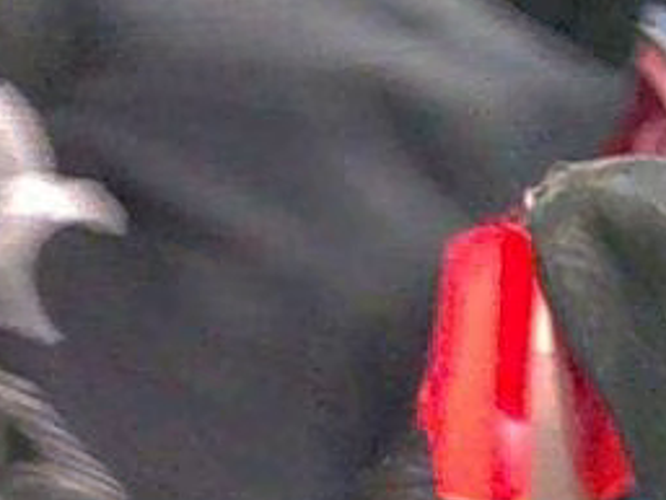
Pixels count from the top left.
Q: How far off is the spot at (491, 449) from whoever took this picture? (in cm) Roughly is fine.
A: About 11 cm
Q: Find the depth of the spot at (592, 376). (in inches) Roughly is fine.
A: About 4 in
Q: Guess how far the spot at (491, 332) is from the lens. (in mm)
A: About 111 mm
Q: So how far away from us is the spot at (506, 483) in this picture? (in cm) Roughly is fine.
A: About 11 cm
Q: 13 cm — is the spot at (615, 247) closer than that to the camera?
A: Yes
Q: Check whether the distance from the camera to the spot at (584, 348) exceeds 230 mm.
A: No
